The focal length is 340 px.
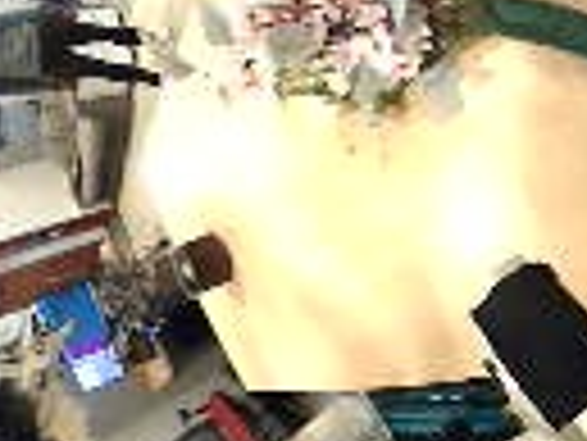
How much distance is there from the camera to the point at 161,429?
2.379 m

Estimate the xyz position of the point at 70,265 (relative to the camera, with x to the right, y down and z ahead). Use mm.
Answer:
(-2735, 583, 3778)

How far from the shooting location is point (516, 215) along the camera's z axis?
292 mm

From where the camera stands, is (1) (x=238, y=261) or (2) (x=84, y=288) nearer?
(1) (x=238, y=261)

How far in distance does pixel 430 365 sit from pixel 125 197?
13.691 feet

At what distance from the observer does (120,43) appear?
1.995 m

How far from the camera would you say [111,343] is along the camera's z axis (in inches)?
75.01

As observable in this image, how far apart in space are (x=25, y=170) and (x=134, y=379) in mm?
3182

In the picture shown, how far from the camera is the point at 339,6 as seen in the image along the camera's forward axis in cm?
24.1

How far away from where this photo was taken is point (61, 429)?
312 mm

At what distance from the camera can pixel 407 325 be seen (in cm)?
43.4

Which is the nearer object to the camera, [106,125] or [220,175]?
[220,175]

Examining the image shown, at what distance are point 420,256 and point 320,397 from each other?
2015mm

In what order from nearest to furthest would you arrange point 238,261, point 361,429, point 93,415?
point 361,429
point 238,261
point 93,415

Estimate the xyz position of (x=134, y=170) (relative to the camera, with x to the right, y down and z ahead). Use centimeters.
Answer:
(-167.3, -51.1, 339.5)

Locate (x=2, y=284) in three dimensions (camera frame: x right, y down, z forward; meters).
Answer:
(-3.349, 0.773, 3.197)

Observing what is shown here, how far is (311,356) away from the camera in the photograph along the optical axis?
631 mm

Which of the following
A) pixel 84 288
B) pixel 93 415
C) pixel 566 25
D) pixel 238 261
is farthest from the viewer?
pixel 93 415

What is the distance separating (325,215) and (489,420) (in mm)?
398

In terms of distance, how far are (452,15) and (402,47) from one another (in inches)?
2.14

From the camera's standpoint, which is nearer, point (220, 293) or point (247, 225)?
point (247, 225)

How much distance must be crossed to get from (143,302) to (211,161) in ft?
1.016

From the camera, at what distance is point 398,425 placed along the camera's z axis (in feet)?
1.920
